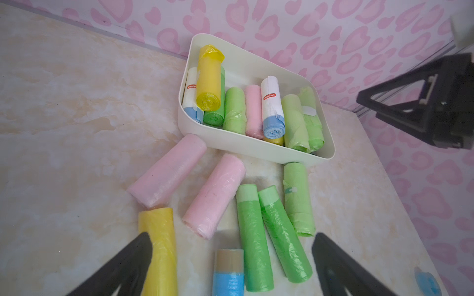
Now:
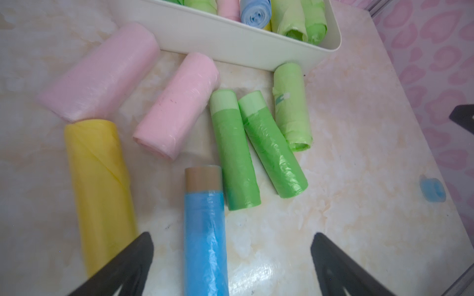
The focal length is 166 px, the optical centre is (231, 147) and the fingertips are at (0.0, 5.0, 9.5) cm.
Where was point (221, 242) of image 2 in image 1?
out of view
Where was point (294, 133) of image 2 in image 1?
[300, 223]
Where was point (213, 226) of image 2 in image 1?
out of view
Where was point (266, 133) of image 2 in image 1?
[279, 222]
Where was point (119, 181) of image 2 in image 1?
[172, 260]
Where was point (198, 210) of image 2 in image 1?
[225, 290]
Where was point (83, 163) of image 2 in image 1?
[152, 242]
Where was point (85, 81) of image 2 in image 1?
[160, 178]
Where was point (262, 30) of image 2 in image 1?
[278, 145]
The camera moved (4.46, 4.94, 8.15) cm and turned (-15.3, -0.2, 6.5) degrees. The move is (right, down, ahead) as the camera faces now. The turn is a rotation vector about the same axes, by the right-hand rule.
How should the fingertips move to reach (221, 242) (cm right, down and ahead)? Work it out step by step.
Match in image 1: out of view, so can't triangulate
Depth by eye ≈ 17.2 cm
Right of the camera ≈ -1.0 cm
Down from the camera ≈ 9.3 cm
Offset = (right, down, depth) − fingertips = (-1.0, 9.3, 17.2) − (0.0, 5.0, 9.5) = (-1.0, 4.3, 7.7) cm
Would the fingertips close on that exact spot? no
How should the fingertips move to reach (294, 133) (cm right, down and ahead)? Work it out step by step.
Match in image 1: (300, 223)
Lens distortion: small, but non-square pixels can throw off triangulation
Depth by eye ≈ 23.7 cm
Right of the camera = (x − centre x) × depth / focal length = (294 − 231) × 23.7 / 166 = 9.0 cm
Down from the camera = (y − centre y) × depth / focal length = (133 − 147) × 23.7 / 166 = -2.0 cm
Offset = (right, down, depth) − fingertips = (9.0, -2.0, 23.7) − (0.0, 5.0, 9.5) = (9.0, -7.0, 14.2) cm
Would the fingertips close on that exact spot? no
